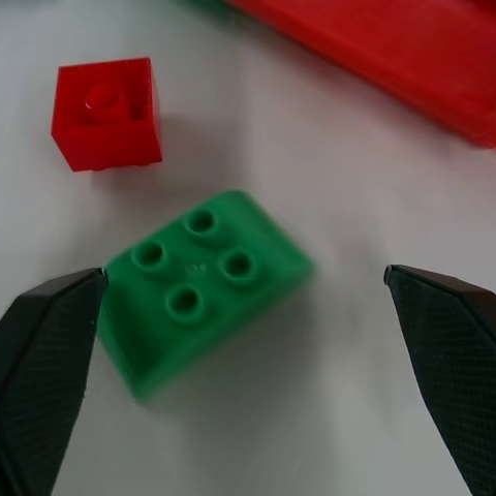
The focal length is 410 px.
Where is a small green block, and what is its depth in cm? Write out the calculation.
Position in the image: (210, 271)
Opposite edges: (104, 346), (274, 224)
Apparent size = √((274 - 104)² + (346 - 224)²) = 209 px
Physical size ≈ 6.0 cm
Depth = focal length × physical size / apparent size = 410 × 6.0 / 209 = 11.8 cm
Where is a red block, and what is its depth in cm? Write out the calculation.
Position in the image: (104, 128)
Opposite edges: (98, 63), (109, 167)
Apparent size = √((109 - 98)² + (167 - 63)²) = 105 px
Physical size ≈ 3.5 cm
Depth = focal length × physical size / apparent size = 410 × 3.5 / 105 = 13.7 cm
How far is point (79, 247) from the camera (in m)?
0.135
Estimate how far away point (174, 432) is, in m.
0.104
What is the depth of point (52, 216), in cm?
14.1
